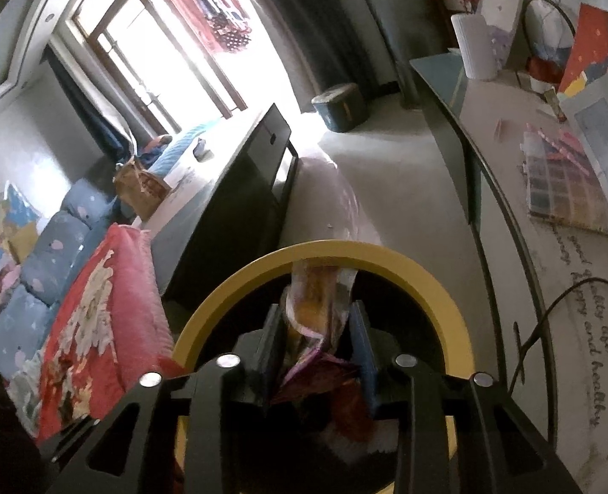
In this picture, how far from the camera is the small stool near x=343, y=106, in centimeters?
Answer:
137.7cm.
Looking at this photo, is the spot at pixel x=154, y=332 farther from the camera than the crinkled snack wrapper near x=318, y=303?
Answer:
Yes.
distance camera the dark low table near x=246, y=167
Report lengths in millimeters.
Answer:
949mm.
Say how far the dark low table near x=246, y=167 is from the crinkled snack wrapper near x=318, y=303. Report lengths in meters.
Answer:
0.924m.
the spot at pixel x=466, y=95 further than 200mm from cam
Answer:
Yes.
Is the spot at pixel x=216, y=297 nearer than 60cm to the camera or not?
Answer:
Yes.
